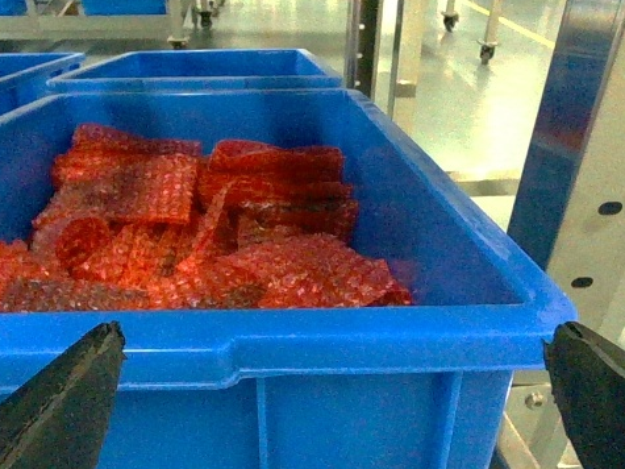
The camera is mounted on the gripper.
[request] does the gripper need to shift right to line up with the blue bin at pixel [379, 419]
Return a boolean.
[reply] True
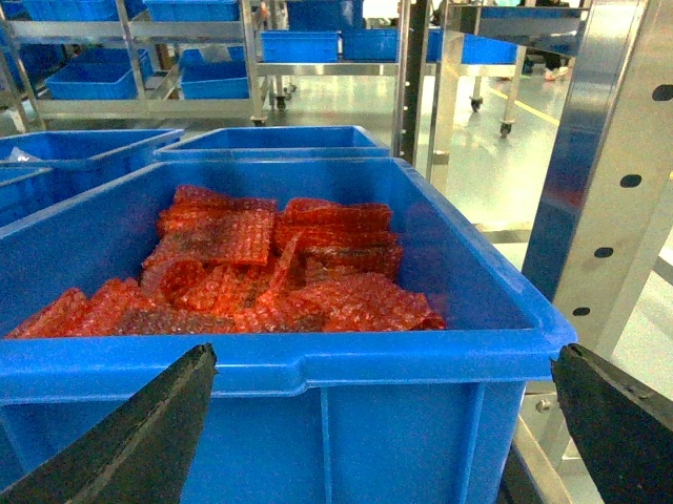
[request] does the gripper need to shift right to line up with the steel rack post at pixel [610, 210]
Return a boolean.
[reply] True
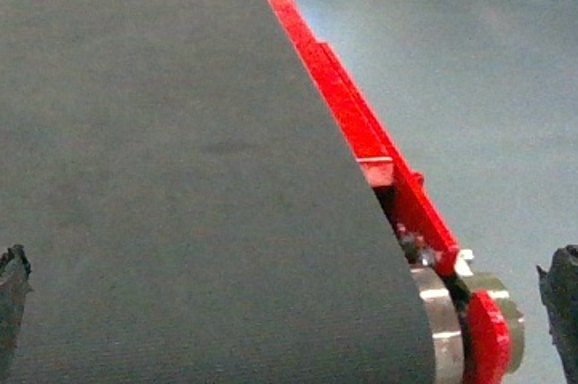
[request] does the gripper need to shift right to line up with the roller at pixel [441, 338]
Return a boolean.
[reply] True
